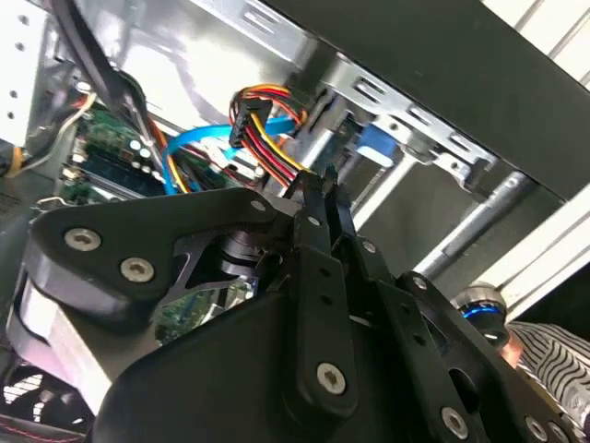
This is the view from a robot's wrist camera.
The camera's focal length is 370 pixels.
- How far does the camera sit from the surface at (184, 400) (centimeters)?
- Looks like 5.7 centimeters.
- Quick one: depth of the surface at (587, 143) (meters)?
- Approximately 0.146 meters.
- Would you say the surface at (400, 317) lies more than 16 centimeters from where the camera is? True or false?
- False.
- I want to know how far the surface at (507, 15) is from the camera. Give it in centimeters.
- Around 27.6 centimeters.
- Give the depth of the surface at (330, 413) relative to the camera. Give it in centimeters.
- Roughly 5.8 centimeters from the viewpoint.
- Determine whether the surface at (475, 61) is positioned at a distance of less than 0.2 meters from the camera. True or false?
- True.
